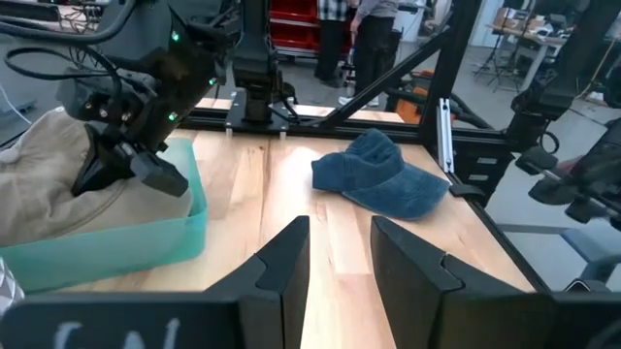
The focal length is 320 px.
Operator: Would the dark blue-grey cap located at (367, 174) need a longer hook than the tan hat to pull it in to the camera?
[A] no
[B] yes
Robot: [B] yes
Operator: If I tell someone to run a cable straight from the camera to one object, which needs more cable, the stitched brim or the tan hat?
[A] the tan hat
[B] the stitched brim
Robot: [B] the stitched brim
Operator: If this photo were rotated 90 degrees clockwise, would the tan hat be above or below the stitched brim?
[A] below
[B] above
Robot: [B] above
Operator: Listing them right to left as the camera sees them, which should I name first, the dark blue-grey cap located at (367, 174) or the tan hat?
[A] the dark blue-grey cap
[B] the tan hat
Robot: [A] the dark blue-grey cap
